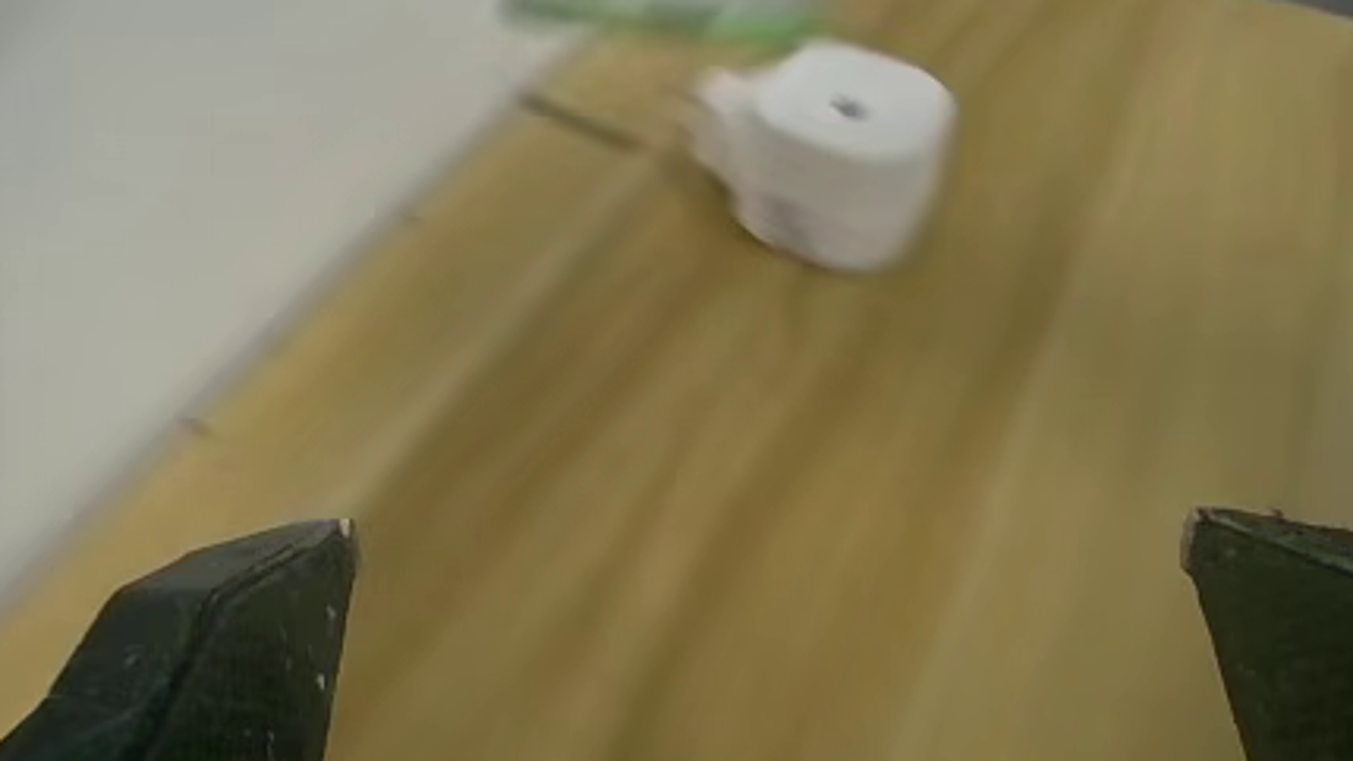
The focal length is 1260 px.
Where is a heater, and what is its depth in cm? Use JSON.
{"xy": [825, 149], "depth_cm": 37.5}
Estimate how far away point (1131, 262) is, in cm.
41.4
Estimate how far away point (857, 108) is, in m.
0.391
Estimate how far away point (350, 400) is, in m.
0.360
